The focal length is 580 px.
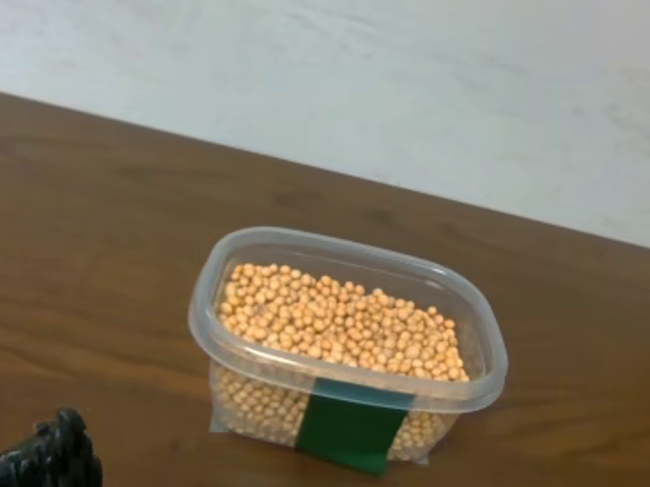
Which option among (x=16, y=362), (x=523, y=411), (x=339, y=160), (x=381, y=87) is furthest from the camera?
(x=339, y=160)

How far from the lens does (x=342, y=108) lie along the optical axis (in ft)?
1.941

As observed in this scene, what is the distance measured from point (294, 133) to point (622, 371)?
38.1 centimetres

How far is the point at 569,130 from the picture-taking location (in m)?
0.604

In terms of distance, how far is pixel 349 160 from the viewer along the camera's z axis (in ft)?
2.030

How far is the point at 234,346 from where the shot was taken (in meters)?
0.252

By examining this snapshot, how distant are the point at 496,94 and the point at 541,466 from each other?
15.42 inches

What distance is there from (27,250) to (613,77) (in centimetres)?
55.6

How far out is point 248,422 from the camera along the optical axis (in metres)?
0.287

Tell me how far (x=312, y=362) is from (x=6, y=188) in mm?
333

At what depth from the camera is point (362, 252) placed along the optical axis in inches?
13.53

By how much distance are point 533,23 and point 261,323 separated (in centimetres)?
43.3

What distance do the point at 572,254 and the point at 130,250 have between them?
0.437m

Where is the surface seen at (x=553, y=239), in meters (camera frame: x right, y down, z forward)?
(0.250, -0.004, 0.609)

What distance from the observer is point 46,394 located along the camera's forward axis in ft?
0.988

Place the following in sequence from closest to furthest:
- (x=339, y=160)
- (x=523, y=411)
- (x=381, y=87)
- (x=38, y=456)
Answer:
(x=38, y=456)
(x=523, y=411)
(x=381, y=87)
(x=339, y=160)

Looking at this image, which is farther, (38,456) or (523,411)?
(523,411)

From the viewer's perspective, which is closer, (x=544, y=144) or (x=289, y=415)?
(x=289, y=415)

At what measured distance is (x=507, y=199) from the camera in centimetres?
64.3

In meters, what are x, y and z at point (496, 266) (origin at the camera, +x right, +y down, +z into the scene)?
(0.161, 0.022, 0.526)

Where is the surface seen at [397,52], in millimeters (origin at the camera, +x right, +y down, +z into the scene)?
(72, -186, 564)

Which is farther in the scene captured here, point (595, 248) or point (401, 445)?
point (595, 248)

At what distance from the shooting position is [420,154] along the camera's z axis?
2.020 feet
